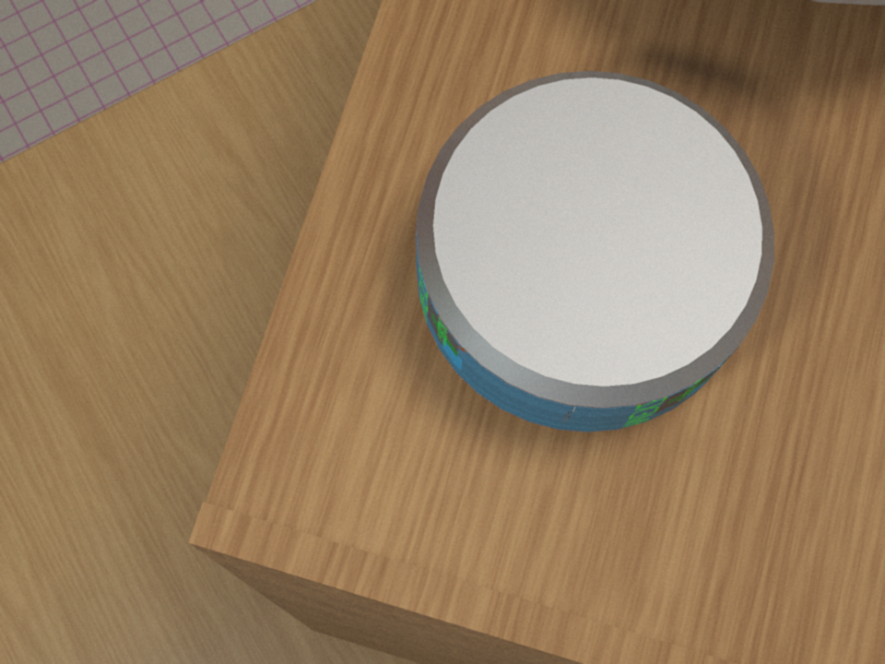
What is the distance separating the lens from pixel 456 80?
1.139ft

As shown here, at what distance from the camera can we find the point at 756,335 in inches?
12.91

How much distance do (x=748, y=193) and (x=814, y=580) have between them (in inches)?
3.76

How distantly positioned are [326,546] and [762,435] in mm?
112

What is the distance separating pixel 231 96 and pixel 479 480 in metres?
0.48

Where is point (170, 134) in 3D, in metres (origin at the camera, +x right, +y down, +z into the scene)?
(-0.156, -0.113, 0.732)

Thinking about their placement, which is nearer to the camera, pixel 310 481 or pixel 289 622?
pixel 310 481

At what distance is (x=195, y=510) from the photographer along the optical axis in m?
0.67

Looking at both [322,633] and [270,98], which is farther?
[270,98]

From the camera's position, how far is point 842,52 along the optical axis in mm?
351

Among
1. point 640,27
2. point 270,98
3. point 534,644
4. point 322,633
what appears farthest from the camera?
point 270,98

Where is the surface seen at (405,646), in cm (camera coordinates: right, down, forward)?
(-1.5, 12.6, 51.2)

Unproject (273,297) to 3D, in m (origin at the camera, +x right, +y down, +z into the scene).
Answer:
(-0.094, -0.019, 0.705)

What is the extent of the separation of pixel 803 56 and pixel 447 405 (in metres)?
0.14

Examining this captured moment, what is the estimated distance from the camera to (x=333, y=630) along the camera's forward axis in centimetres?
57.0

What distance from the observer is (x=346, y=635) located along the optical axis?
23.11 inches

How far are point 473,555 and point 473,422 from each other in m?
0.03

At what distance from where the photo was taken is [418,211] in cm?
30.3

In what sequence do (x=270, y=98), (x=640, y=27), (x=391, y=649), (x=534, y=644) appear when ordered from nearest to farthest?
(x=534, y=644) < (x=640, y=27) < (x=391, y=649) < (x=270, y=98)

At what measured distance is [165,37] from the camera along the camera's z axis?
4.718 feet

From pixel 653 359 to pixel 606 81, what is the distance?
7.0 centimetres

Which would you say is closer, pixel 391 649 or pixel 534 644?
pixel 534 644

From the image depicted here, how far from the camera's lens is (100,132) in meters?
0.73
